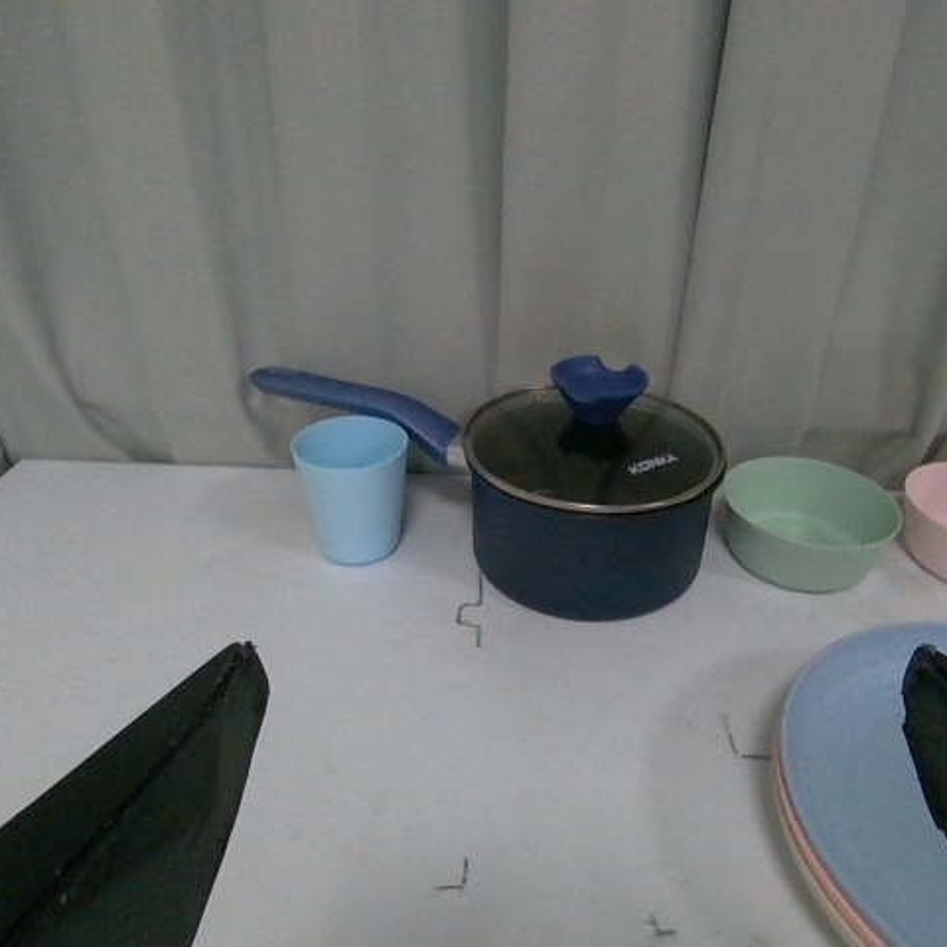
Query: Left or right of the gripper: the light blue cup near 365,527?
Result: Left.
Query: I'd like to know the vertical offset, gripper frame, from my fingers' line to the light blue plate near 831,778. Give it in cm.
Result: 25.1cm down.
Query: What distance along the pointing axis separates the jaws from the light blue plate near 831,778? Give it in cm.
Result: 18.6cm.
Query: On which side, left or right, of the fingers is the light blue plate near 831,778?
Result: Right.
Query: Robot, how far forward along the gripper's axis is the light blue cup near 365,527 from your fingertips? Give it in cm.
Result: 36.9cm.
